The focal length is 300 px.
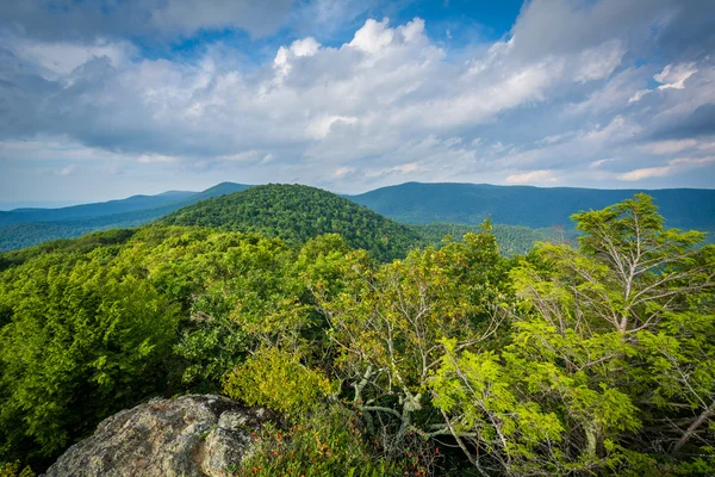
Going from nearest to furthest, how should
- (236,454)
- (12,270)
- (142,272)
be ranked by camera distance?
(236,454) → (142,272) → (12,270)

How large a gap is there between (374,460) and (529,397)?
190 inches

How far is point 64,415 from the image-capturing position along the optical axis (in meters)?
11.6

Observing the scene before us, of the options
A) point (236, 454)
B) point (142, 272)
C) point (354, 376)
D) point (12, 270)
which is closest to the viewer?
point (236, 454)

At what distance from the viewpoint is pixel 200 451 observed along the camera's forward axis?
7383 millimetres

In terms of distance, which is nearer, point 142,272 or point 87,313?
point 87,313

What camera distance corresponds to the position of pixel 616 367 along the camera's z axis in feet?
27.3

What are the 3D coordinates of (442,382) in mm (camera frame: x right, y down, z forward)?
(2445, 4121, 8578)

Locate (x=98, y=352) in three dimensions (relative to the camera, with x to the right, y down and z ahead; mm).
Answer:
(-10325, 4533, 11906)

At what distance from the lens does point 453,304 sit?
35.0 feet

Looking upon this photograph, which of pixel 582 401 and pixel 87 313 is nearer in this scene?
pixel 582 401

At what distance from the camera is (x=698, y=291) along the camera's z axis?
8578 millimetres

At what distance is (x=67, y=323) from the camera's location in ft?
40.5

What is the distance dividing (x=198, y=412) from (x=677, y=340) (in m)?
12.9

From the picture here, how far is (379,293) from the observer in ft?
34.6

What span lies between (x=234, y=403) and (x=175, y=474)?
7.46 feet

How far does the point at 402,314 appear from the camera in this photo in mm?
11195

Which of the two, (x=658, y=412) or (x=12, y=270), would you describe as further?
(x=12, y=270)

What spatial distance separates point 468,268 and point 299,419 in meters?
10.3

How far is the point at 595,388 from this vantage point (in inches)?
353

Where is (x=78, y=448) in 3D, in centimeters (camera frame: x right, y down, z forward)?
(-760, 572, 812)

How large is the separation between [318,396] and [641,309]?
1140 cm

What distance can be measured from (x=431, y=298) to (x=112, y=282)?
17.4 meters
